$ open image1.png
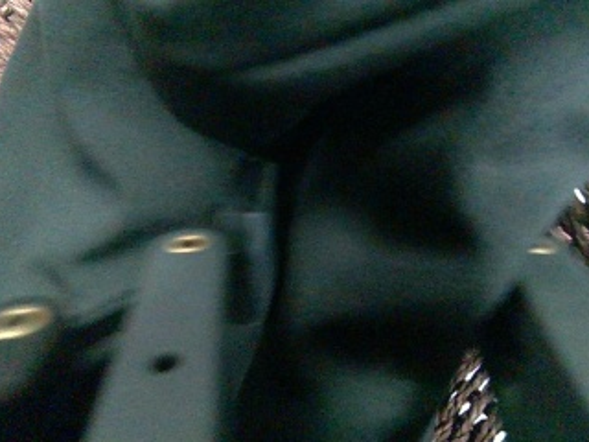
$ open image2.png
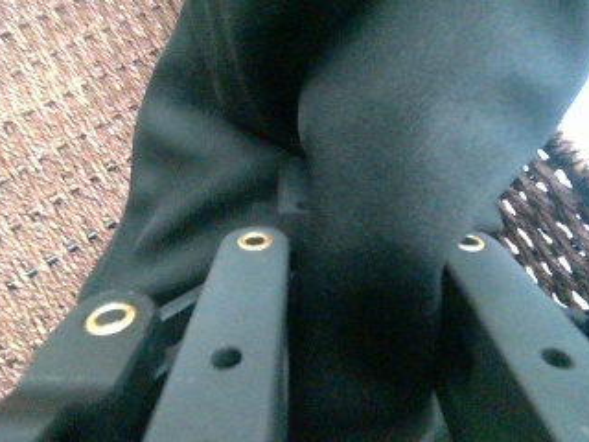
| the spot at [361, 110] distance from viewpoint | 7.0cm. |
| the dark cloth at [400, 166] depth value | 6.8cm. |
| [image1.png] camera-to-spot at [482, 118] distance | 7.0cm. |
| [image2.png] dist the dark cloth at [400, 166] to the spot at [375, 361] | 3.8cm. |
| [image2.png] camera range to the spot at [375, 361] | 7.8cm. |
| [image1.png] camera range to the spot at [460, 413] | 16.4cm. |
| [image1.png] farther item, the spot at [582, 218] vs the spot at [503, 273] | The spot at [582, 218]. |
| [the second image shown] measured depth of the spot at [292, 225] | 9.0cm. |
